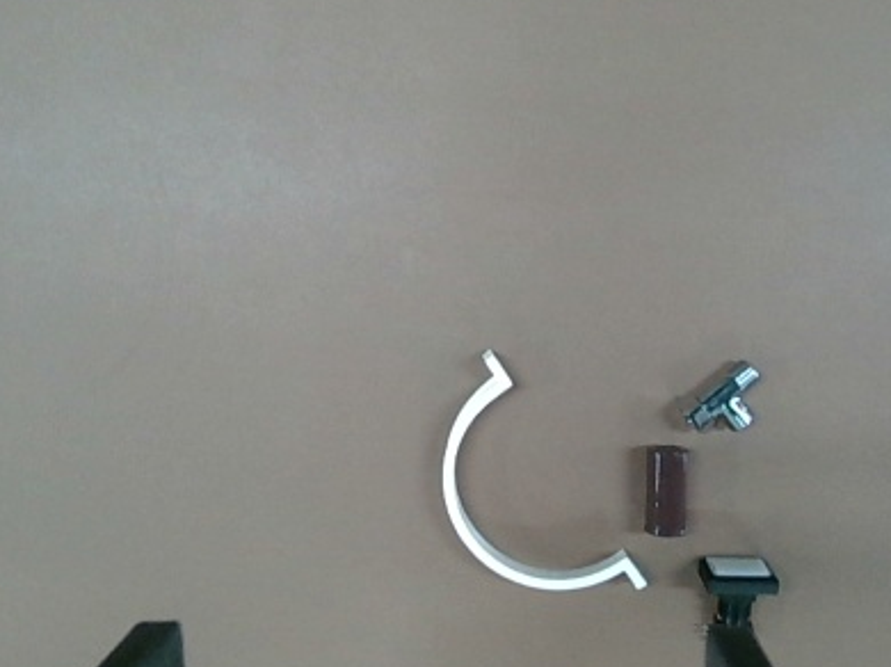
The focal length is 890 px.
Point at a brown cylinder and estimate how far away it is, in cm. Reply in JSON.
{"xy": [663, 457], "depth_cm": 62.0}
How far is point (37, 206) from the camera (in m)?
0.63
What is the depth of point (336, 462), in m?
0.64
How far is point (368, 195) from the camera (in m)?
0.63
